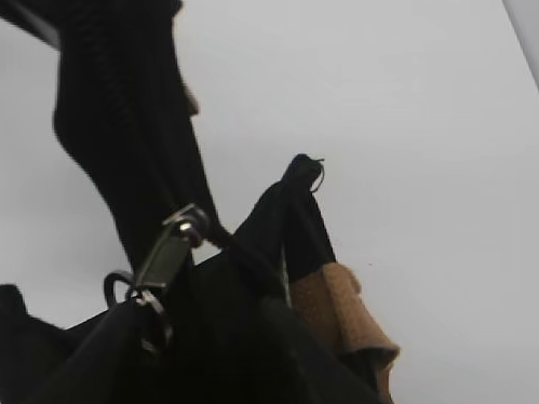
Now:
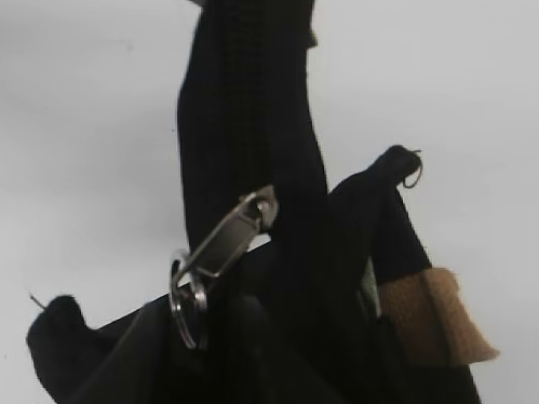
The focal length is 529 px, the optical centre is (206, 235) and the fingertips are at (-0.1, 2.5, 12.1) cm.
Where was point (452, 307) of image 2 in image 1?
[344, 298]
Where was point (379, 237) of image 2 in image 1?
[290, 239]
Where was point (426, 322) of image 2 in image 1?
[326, 314]
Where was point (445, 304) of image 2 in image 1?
[339, 295]
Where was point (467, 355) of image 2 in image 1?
[356, 342]
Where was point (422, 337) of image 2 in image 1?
[324, 328]
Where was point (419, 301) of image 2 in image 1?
[321, 295]
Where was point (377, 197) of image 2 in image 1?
[285, 202]
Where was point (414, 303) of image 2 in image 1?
[317, 297]
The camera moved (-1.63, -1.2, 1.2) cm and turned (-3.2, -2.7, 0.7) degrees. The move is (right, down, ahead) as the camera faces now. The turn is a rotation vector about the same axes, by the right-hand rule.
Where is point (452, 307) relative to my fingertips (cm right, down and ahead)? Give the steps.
Same point in image 1: (344, 298)
Lens distortion: small
Without the rotation = (344, 298) rotated by (3.2, 2.7, -0.7) degrees = (371, 267)
Disparity in x = 371 − 452 = -81 px
Pixels from centre = 371 − 206 = 165 px
Depth = (focal length × move right − pixels from centre × move ahead) / disparity = (529 × (-1.63) − 165 × 1.2) / (-81) = (-862.27 − 198) / (-81) = -1060.27 / (-81) = 13.1 cm
Right of the camera = (x − centre x) × depth / focal length = (452 − 206) × 13.1 / 529 = 6.1 cm
Down from the camera = (y − centre y) × depth / focal length = (307 − 235) × 13.1 / 529 = 1.8 cm
From the fingertips = (right, down, depth) − fingertips = (6.1, 1.8, 13.1) − (-0.1, 2.5, 12.1) = (6.2, -0.7, 1.0) cm
Is that point where the fingertips would close? no
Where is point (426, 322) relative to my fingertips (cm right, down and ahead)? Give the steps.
Same point in image 1: (326, 314)
Lens distortion: small
Without the rotation = (326, 314) rotated by (3.2, 2.7, -0.7) degrees = (352, 283)
Disparity in x = 352 − 426 = -74 px
Pixels from centre = 352 − 206 = 146 px
Depth = (focal length × move right − pixels from centre × move ahead) / disparity = (529 × (-1.63) − 146 × 1.2) / (-74) = (-862.27 − 175.2) / (-74) = -1037.47 / (-74) = 14.0 cm
Right of the camera = (x − centre x) × depth / focal length = (426 − 206) × 14.0 / 529 = 5.8 cm
Down from the camera = (y − centre y) × depth / focal length = (322 − 235) × 14.0 / 529 = 2.3 cm
From the fingertips = (right, down, depth) − fingertips = (5.8, 2.3, 14.0) − (-0.1, 2.5, 12.1) = (5.9, -0.2, 1.9) cm
Is that point where the fingertips would close? no
